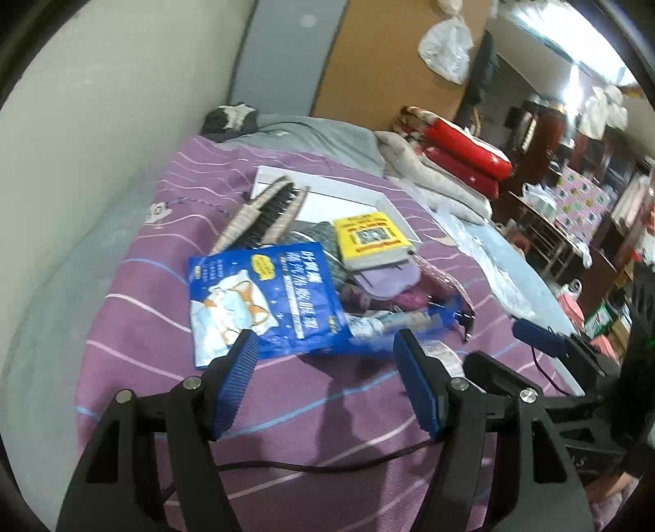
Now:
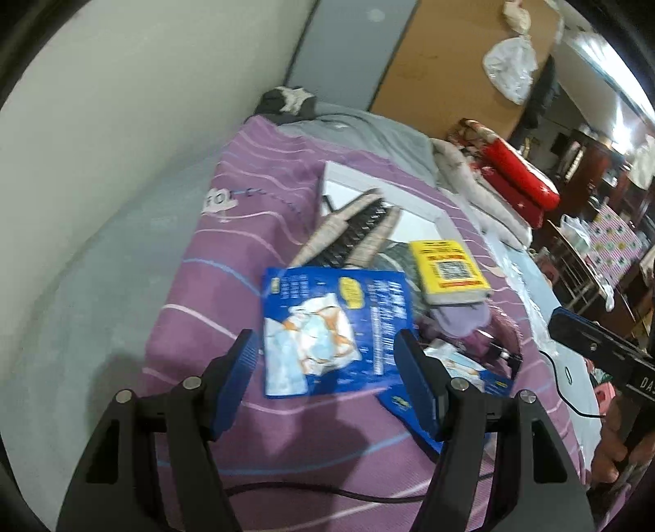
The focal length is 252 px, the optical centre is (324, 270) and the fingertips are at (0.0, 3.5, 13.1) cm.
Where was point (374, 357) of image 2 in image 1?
[294, 322]
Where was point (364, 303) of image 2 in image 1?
[276, 274]
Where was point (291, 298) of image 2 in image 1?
[210, 280]
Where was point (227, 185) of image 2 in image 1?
[165, 199]
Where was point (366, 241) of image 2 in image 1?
[277, 222]
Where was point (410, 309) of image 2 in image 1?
[328, 276]
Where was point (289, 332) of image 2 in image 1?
[209, 309]
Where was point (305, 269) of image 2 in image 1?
[222, 254]
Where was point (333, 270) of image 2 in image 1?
[246, 250]
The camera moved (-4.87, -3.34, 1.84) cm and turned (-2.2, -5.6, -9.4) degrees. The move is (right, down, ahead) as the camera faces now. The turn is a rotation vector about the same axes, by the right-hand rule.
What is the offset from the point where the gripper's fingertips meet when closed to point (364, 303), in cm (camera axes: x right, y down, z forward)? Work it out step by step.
Match in image 1: (276, 274)
Lens distortion: small
Without the rotation = (276, 274) rotated by (2.2, 5.6, 9.4) degrees = (302, 259)
Disparity in x = 302 - 364 = -62 px
Pixels from centre = 302 - 324 = -22 px
Depth = (focal length * move right - pixels from centre * move ahead) / disparity = (252 * (-4.87) - (-22) * 1.84) / (-62) = (-1227.24 - (-40.48)) / (-62) = -1186.76 / (-62) = 19.1 cm
Right of the camera = (x - centre x) * depth / focal length = (364 - 324) * 19.1 / 252 = 3.0 cm
Down from the camera = (y - centre y) * depth / focal length = (303 - 270) * 19.1 / 252 = 2.5 cm
From the fingertips = (right, down, depth) - fingertips = (3.0, 2.5, 19.1) - (0.0, 3.5, 13.1) = (3.0, -1.0, 6.0) cm
Is that point where the fingertips would close? no
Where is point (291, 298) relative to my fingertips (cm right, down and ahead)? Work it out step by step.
Match in image 1: (210, 280)
Lens distortion: too large to triangulate
Estimated depth: about 17.8 cm
Right of the camera = (x - centre x) * depth / focal length = (291 - 324) * 17.8 / 252 = -2.3 cm
Down from the camera = (y - centre y) * depth / focal length = (298 - 270) * 17.8 / 252 = 2.0 cm
From the fingertips = (right, down, depth) - fingertips = (-2.3, 2.0, 17.8) - (0.0, 3.5, 13.1) = (-2.3, -1.5, 4.7) cm
Is that point where the fingertips would close? no
